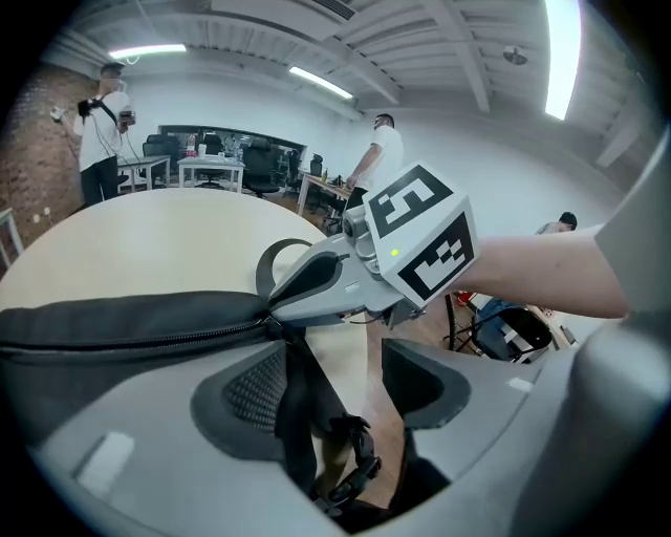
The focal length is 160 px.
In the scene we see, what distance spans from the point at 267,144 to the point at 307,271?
296.3 cm

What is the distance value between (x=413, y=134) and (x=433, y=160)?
2.238 feet

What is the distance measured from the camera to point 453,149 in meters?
1.750

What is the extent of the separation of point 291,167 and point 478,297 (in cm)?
457.8

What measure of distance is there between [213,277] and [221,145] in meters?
4.186

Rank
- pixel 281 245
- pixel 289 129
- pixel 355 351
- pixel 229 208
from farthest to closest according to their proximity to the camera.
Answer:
1. pixel 289 129
2. pixel 229 208
3. pixel 281 245
4. pixel 355 351

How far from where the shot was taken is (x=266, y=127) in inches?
109.33

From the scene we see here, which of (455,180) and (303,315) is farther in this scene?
(455,180)

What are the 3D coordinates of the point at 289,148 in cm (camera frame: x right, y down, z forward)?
(-110.4, -292.1, 337.6)

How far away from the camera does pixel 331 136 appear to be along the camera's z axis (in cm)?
361.0

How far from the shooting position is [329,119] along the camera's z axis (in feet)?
10.657

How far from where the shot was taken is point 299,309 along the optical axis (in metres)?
0.124

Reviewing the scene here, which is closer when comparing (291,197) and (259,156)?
(259,156)

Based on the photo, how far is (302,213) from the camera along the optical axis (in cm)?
278.9

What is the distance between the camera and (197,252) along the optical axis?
0.241 m

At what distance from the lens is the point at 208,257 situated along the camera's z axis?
0.241 m

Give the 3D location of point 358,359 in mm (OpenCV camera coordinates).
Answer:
(30, 117, 177)
